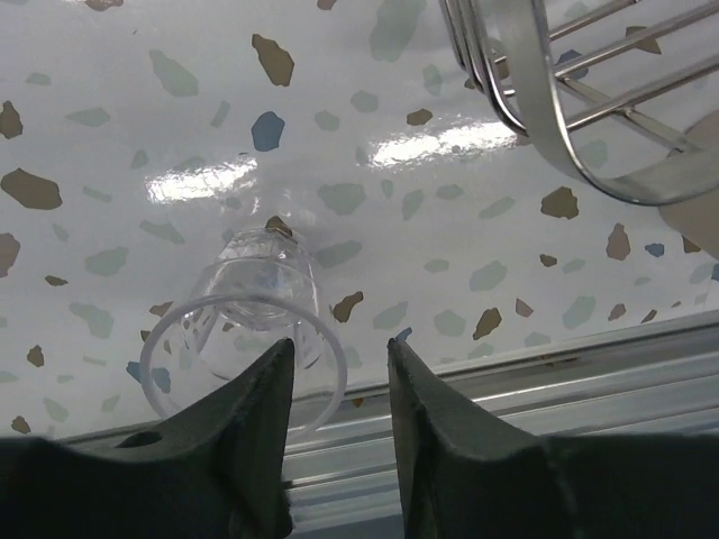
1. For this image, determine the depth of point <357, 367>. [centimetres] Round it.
23 centimetres
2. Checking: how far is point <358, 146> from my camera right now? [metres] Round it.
0.18 metres
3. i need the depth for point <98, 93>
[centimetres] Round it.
16 centimetres
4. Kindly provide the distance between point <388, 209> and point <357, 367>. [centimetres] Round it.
9 centimetres
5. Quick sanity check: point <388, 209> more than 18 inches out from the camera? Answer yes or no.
no
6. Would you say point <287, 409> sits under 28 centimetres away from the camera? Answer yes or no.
yes
